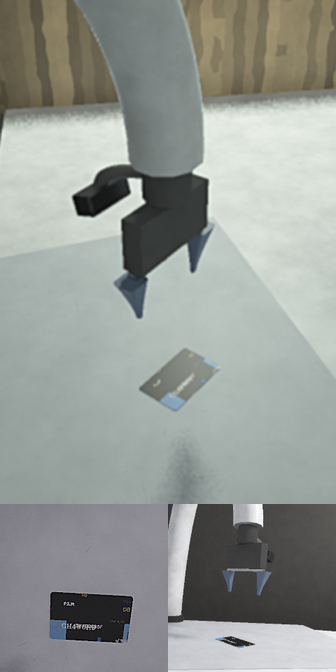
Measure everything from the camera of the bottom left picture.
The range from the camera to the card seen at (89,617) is 8.5 inches.
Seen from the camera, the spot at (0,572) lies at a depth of 8.0 inches.
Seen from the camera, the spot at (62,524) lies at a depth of 7.6 inches.
